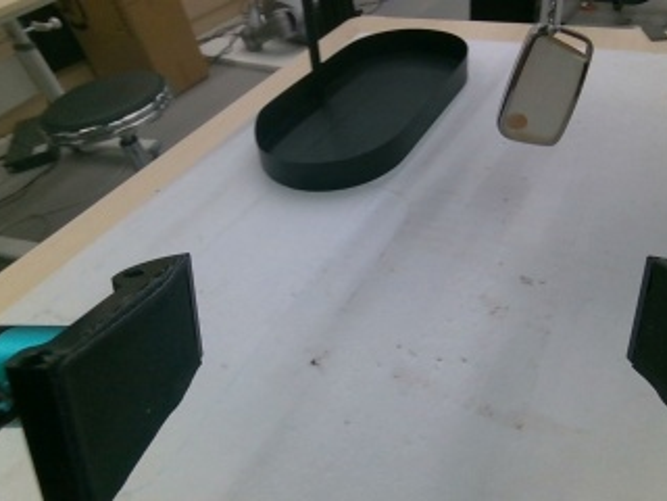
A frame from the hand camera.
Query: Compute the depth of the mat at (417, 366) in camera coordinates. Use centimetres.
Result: About 26.0 cm
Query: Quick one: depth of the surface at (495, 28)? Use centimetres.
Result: About 59.4 cm
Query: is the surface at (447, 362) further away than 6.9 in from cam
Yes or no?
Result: Yes
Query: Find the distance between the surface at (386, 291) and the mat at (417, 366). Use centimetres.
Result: About 6.1 cm
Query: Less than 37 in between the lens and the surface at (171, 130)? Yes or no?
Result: No
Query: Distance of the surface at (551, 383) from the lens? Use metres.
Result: About 0.237 m
